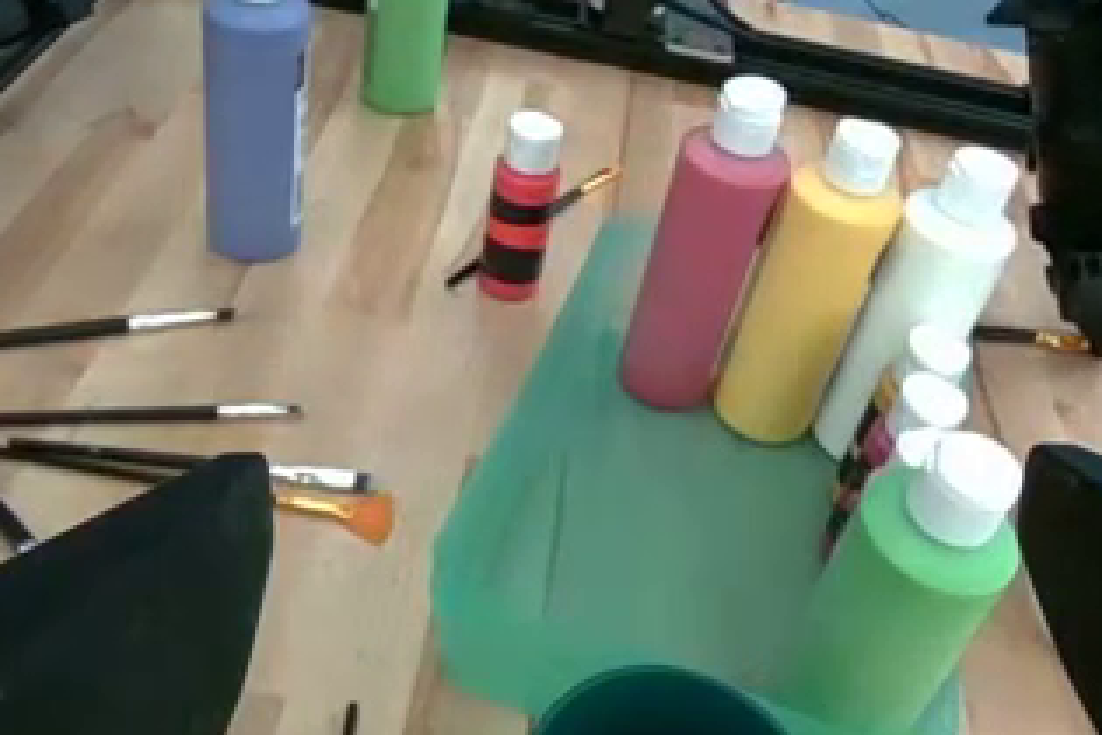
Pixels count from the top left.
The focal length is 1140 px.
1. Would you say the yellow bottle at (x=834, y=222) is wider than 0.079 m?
No
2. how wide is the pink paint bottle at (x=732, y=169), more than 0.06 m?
No
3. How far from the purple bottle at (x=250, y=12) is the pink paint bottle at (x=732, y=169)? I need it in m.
About 0.228 m
